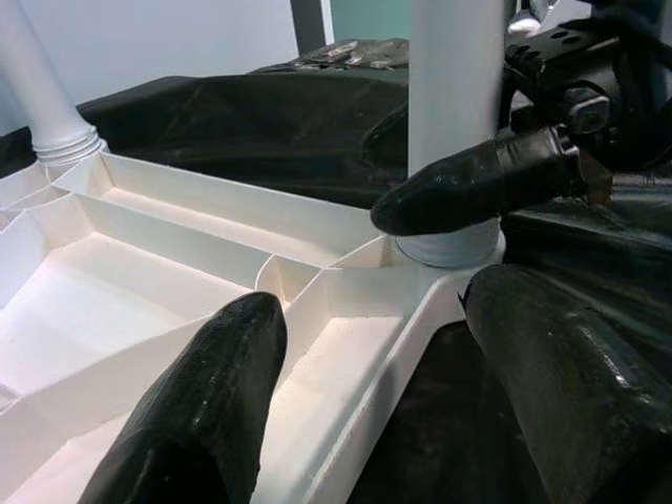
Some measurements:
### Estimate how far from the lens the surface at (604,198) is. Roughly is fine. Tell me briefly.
From the viewpoint of this photo, the surface at (604,198) is 15 cm away.

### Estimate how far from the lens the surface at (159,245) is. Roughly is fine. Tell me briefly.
From the viewpoint of this photo, the surface at (159,245) is 25 cm away.

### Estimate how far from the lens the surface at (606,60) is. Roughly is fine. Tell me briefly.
From the viewpoint of this photo, the surface at (606,60) is 14 cm away.

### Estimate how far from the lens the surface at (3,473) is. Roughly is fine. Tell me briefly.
From the viewpoint of this photo, the surface at (3,473) is 15 cm away.

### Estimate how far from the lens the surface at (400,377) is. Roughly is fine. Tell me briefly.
From the viewpoint of this photo, the surface at (400,377) is 17 cm away.

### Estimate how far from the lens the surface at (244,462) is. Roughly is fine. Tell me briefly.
From the viewpoint of this photo, the surface at (244,462) is 7 cm away.

